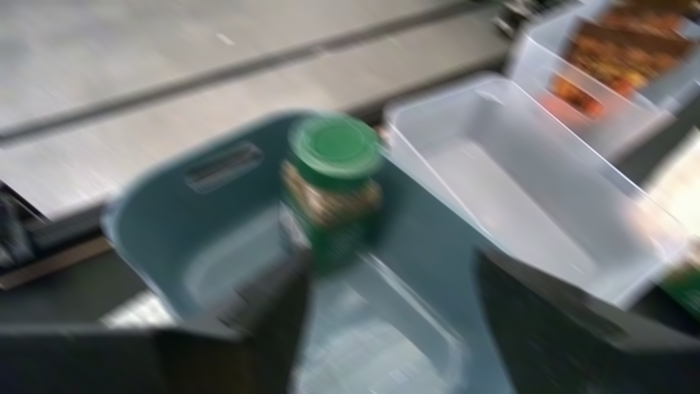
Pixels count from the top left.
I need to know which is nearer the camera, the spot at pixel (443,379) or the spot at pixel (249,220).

the spot at pixel (443,379)

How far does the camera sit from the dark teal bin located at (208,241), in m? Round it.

0.24 metres

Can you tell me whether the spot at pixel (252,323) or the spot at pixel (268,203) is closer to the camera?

the spot at pixel (252,323)

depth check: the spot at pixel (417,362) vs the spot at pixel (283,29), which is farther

the spot at pixel (283,29)

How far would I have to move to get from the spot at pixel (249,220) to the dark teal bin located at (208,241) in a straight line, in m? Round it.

0.03 metres

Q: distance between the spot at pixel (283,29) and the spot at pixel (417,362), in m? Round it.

2.01 metres

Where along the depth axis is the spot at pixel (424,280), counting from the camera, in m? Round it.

0.24 metres

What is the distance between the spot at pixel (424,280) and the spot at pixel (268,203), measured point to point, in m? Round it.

0.13 metres

